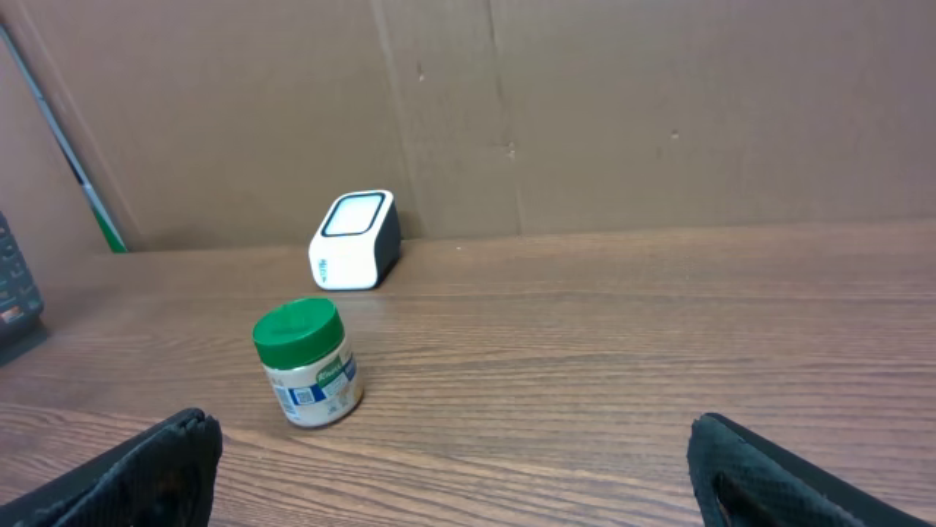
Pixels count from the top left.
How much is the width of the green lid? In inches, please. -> 2.4
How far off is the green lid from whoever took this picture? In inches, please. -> 13.8
